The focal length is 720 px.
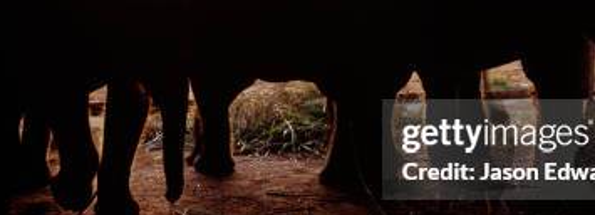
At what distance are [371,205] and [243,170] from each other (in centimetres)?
123

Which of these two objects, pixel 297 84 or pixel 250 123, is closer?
pixel 250 123

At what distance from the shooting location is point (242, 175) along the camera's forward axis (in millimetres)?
4470

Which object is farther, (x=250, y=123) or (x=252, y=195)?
(x=250, y=123)

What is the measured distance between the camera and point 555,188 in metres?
3.80

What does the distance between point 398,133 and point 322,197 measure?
6.41 ft

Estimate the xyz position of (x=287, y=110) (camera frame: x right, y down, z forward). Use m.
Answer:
(-0.08, 0.02, 6.03)

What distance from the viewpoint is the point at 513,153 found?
4681 millimetres

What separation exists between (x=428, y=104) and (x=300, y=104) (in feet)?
7.34

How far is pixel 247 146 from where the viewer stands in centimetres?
539

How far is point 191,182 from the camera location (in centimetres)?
422

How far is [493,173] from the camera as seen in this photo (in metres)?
4.12

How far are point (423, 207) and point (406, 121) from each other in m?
2.35

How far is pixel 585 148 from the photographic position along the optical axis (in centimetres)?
387

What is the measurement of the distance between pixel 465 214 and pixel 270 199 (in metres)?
0.99

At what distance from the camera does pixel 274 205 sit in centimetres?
364

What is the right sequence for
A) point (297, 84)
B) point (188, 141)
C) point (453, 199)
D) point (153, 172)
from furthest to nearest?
point (297, 84) > point (188, 141) > point (153, 172) > point (453, 199)

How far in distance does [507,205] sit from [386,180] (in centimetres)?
72

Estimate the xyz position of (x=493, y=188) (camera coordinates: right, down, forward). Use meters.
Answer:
(1.05, 0.43, 3.90)

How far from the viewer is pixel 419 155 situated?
496 cm

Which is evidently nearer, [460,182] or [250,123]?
[460,182]

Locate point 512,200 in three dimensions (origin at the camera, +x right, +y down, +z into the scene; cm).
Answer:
(108, 47, 368)

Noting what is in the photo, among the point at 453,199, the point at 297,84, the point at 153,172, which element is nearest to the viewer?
the point at 453,199
